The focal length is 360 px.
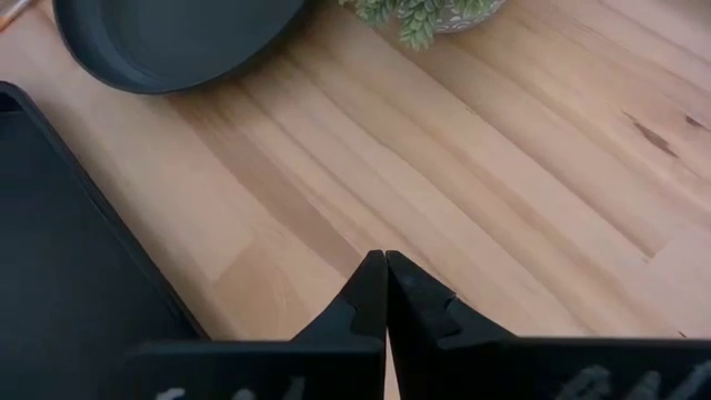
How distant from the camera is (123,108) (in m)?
0.307

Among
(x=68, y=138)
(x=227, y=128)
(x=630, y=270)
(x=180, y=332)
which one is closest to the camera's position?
(x=630, y=270)

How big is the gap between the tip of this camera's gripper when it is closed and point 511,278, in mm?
133

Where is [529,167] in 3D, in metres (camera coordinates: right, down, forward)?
(0.108, -0.021, 0.217)

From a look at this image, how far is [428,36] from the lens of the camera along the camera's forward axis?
0.598 ft

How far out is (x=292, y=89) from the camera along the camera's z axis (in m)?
0.268

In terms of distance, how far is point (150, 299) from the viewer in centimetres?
26.5

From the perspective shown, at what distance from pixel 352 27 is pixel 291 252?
16.9cm

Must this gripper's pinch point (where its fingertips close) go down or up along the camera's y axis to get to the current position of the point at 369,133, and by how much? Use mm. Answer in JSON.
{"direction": "up", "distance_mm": 65}

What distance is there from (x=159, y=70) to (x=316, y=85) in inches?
5.36

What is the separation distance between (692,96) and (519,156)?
0.098m

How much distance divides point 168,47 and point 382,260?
0.297 meters

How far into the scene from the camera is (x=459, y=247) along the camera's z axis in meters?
0.220

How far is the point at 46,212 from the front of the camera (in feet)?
1.008

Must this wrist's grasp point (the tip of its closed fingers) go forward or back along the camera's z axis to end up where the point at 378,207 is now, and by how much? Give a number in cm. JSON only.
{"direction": "forward", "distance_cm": 12.8}

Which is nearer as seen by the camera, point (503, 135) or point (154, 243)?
point (503, 135)

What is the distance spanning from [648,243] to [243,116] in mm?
273

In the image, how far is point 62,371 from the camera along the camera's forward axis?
0.906 ft

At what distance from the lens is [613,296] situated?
195mm

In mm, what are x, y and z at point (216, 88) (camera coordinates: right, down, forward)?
(-108, -91, 286)

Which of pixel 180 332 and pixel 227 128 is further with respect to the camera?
pixel 227 128

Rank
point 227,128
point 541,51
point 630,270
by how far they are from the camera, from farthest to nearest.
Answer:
point 227,128 > point 541,51 > point 630,270

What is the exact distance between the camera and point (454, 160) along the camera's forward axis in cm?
22.9

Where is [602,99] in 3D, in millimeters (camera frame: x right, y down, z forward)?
(150, -62, 213)

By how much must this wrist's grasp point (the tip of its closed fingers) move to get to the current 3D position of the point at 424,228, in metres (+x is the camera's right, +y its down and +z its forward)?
(0.036, -0.002, 0.118)

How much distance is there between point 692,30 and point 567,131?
89mm
